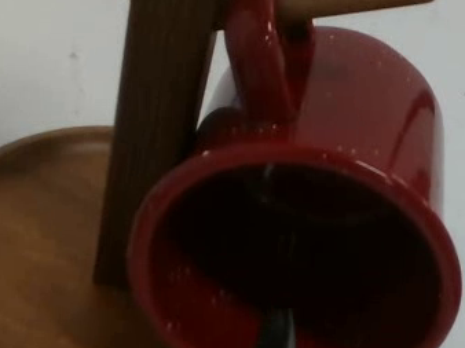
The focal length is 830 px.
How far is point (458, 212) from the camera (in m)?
0.427
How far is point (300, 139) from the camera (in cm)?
22.1
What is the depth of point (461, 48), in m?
0.538
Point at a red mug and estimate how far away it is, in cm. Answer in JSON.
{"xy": [301, 204], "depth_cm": 31.9}
